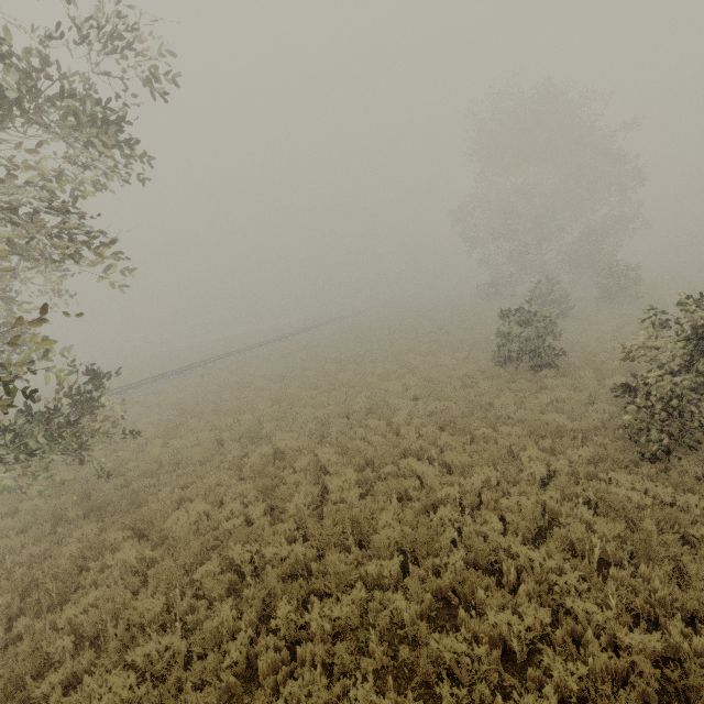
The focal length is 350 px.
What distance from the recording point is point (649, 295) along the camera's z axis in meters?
25.3

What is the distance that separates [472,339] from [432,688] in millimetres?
18338

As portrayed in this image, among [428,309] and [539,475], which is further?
[428,309]

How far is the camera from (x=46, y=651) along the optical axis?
569 cm

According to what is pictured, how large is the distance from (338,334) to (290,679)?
31379 mm

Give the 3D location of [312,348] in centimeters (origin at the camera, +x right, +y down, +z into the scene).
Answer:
(-324, -32, 2922)

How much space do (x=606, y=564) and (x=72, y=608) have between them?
30.0 feet

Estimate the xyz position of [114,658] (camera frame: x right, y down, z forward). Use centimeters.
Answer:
(-349, 451, 518)

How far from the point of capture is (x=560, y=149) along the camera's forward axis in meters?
31.9

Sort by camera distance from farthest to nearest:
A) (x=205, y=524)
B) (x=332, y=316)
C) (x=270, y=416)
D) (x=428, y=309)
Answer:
(x=332, y=316), (x=428, y=309), (x=270, y=416), (x=205, y=524)

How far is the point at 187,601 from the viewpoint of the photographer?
606 cm

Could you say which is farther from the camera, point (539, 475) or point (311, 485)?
point (311, 485)

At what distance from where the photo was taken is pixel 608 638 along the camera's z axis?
443 cm

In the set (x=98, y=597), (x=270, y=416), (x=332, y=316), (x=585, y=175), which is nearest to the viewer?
(x=98, y=597)

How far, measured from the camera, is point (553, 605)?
5.09 m

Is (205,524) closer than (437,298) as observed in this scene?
Yes

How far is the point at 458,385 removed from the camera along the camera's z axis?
551 inches

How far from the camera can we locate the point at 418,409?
12797mm

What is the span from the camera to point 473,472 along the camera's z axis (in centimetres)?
816

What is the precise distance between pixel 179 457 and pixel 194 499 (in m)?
2.50
